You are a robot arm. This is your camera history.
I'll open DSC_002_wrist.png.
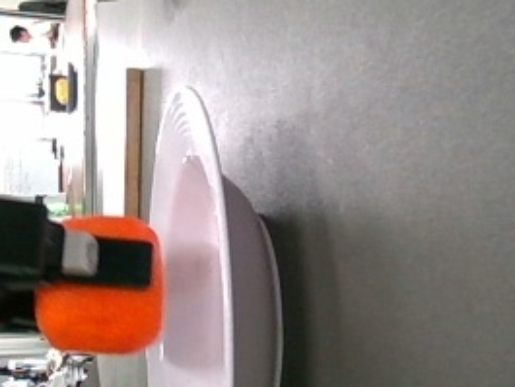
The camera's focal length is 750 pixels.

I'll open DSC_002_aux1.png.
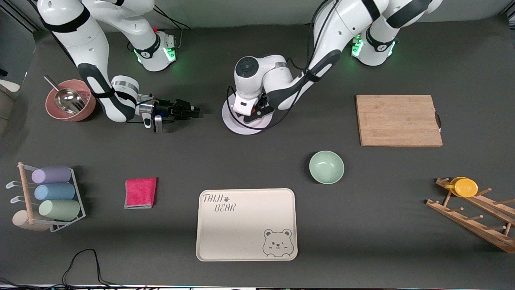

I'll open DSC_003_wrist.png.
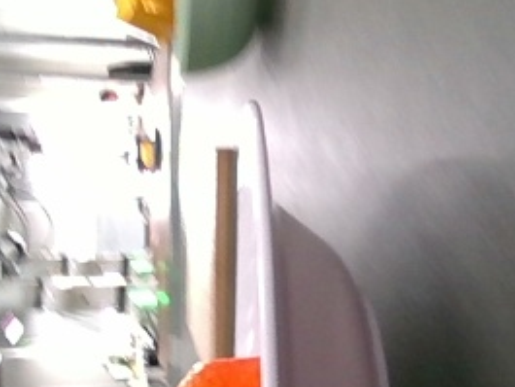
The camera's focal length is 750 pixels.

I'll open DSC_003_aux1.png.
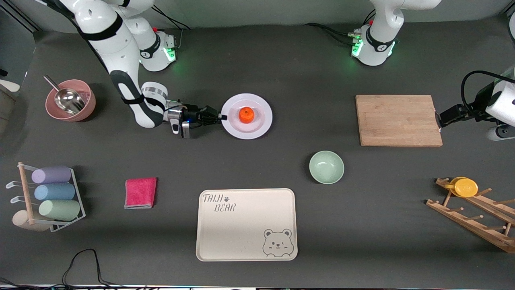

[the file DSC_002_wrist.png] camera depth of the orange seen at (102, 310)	35.1 cm
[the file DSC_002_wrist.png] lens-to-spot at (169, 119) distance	37.6 cm
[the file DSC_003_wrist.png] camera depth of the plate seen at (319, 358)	17.3 cm
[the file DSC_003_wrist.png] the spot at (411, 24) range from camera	25.0 cm
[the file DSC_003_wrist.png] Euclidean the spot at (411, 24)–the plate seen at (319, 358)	12.6 cm
